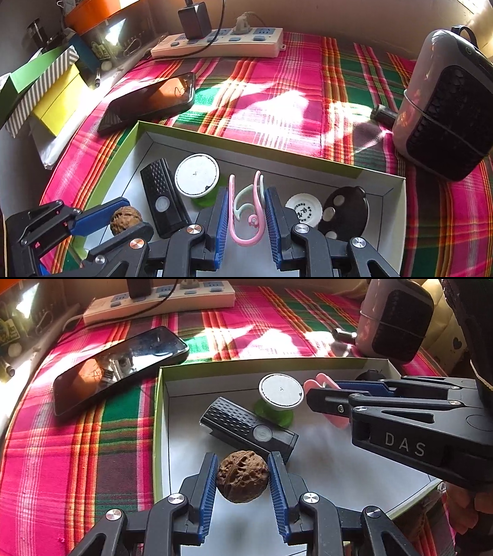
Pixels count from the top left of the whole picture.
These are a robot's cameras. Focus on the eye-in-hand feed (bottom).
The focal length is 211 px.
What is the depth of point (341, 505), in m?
0.13
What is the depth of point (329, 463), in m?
0.15
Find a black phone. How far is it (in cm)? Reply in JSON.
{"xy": [119, 368], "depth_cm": 18.6}
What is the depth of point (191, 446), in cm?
15.0
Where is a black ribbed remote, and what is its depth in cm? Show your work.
Location: (247, 426)
Endpoints: (205, 410), (291, 453)
Apparent size = √((291 − 205)² + (453 − 410)²) = 96 px
True size ≈ 6.5 cm
Distance = focal length × true size ÷ apparent size = 211 × 6.5 ÷ 96 = 14.3 cm
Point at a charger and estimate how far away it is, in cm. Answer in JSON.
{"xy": [160, 301], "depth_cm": 27.1}
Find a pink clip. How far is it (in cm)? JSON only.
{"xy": [325, 379], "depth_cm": 15.9}
